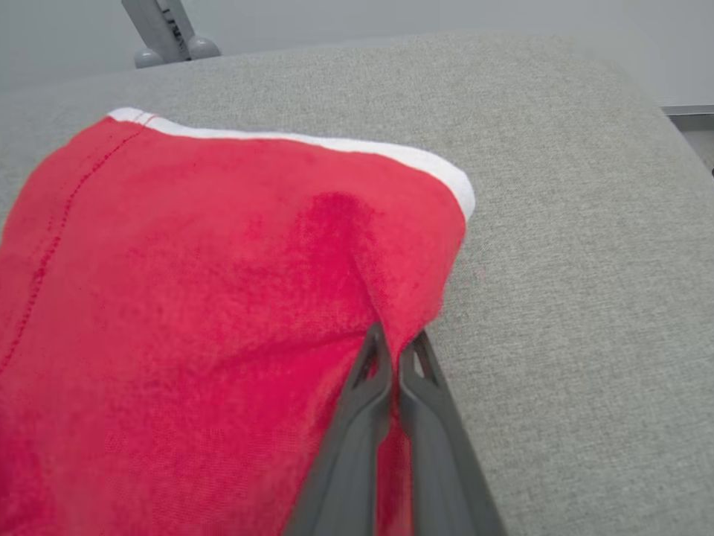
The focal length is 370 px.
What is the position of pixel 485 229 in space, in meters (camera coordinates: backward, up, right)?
(-0.178, 0.019, 0.063)

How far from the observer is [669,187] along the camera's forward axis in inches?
7.19

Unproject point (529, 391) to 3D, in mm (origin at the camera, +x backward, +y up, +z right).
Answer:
(-136, -48, 68)

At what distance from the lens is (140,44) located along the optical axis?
0.506m

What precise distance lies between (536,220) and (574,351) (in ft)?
0.222

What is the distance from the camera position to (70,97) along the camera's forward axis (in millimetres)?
277

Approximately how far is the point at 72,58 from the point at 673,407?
70.6cm

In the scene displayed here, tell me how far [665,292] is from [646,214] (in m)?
0.045

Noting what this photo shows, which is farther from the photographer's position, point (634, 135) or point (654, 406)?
point (634, 135)

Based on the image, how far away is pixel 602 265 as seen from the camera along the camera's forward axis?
0.529 feet

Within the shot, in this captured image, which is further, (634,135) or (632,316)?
(634,135)

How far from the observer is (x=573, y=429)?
12.8cm

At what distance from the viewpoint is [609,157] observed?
197 mm

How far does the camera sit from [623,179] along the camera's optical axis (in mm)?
187

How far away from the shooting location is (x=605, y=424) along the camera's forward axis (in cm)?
12.8

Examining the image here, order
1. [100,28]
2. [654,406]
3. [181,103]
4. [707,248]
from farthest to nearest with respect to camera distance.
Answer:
[100,28], [181,103], [707,248], [654,406]

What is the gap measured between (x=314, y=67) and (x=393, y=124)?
0.285 feet

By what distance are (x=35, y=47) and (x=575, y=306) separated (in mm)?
677

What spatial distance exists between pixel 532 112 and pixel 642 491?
0.206 meters

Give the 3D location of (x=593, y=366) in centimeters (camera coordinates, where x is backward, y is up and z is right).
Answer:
(-13.9, -4.0, 9.6)

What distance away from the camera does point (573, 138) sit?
0.207m

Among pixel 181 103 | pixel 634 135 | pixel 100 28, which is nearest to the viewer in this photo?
pixel 634 135

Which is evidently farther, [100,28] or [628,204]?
[100,28]
